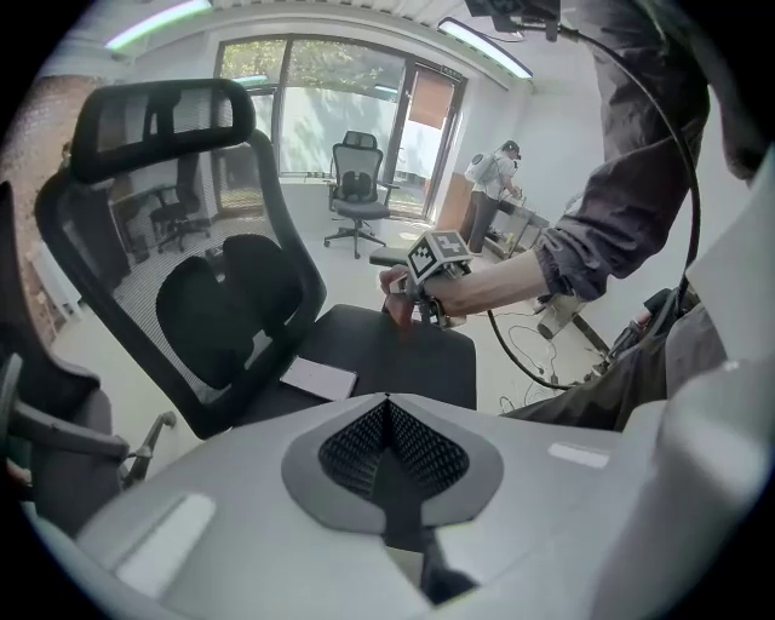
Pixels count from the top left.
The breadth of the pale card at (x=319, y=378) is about 7.0 centimetres.
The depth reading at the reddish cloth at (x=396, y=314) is 41.4 centimetres.
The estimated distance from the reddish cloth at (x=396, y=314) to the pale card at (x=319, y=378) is 22.8 centimetres.
